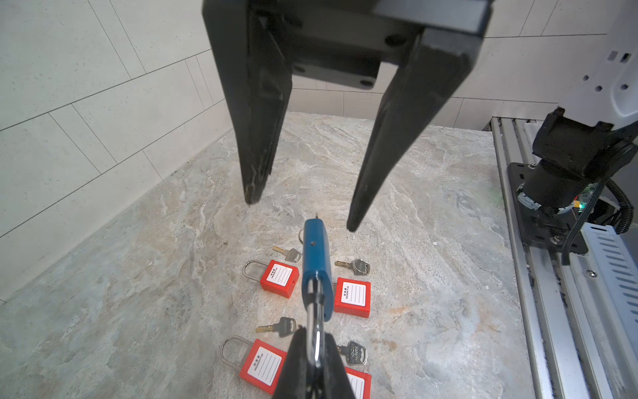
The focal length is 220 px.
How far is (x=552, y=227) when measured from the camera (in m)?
0.34

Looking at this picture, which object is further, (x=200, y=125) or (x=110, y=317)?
(x=200, y=125)

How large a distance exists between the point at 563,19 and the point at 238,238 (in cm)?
76.4

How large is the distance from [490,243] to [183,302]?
477 millimetres

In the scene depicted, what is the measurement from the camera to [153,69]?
0.52 m

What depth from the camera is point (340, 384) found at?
62 mm

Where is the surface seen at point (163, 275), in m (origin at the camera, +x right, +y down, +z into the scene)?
(-0.239, 0.098, 0.370)

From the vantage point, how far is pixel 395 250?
0.36 metres

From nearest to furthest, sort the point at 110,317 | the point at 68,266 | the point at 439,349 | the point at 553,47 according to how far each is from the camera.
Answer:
the point at 439,349 < the point at 110,317 < the point at 68,266 < the point at 553,47

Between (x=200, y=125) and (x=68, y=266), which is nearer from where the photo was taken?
(x=68, y=266)

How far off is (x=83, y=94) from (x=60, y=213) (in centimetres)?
21.9

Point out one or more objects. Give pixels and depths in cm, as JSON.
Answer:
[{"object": "blue padlock", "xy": [316, 273], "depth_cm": 9.3}]

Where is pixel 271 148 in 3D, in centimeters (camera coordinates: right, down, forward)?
(-2.0, -3.3, 12.3)

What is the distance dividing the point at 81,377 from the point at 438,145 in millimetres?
741

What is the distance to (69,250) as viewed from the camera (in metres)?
0.45

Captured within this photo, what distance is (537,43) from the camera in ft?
1.60

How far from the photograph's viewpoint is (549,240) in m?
0.33

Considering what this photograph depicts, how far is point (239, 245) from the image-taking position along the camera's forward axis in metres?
0.40
